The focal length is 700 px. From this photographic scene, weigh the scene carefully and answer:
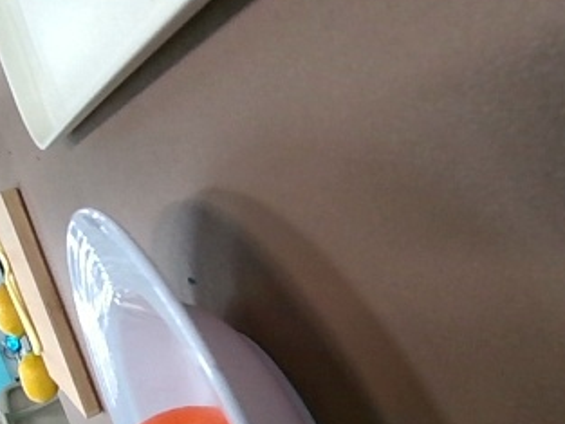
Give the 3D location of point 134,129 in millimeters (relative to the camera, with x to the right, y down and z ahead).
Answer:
(-57, -32, 279)

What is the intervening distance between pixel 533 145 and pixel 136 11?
0.508 ft

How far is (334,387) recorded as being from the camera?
0.19 metres

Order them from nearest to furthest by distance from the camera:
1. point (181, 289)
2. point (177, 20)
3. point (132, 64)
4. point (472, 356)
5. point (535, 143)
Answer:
point (535, 143), point (472, 356), point (177, 20), point (132, 64), point (181, 289)

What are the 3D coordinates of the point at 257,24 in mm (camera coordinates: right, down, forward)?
(-5, -42, 163)

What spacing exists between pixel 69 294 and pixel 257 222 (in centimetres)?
47.4

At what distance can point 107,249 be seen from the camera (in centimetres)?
23.0

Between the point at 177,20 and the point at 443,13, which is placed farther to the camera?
the point at 177,20

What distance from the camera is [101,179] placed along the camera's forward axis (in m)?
0.36

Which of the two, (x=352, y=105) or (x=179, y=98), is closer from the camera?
(x=352, y=105)

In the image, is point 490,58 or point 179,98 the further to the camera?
point 179,98

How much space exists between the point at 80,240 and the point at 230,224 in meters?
0.06

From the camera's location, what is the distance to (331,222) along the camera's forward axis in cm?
16.1

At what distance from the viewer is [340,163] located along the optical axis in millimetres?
150

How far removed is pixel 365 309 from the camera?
159 mm

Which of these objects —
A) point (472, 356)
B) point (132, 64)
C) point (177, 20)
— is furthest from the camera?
point (132, 64)

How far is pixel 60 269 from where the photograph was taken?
62.1 cm

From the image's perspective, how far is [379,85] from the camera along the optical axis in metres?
0.13

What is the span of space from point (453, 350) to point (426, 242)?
2.2 cm

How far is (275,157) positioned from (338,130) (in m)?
0.03

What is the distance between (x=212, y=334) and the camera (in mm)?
181

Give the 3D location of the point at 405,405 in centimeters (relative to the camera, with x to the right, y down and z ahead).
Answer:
(2.8, 4.4, 15.6)

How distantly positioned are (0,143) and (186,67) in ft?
1.78
